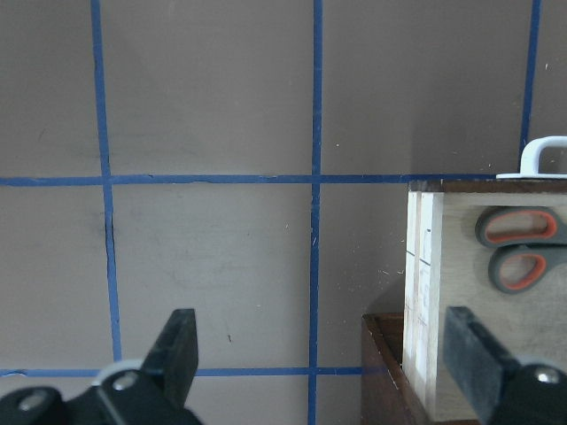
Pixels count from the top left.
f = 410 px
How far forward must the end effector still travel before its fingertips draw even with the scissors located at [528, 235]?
about 0.211 m
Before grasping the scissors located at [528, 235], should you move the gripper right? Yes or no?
yes
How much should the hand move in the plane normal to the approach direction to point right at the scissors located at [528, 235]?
right 0.195 m and down 0.025 m
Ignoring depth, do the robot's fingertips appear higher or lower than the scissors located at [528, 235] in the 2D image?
lower
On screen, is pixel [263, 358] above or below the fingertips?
below
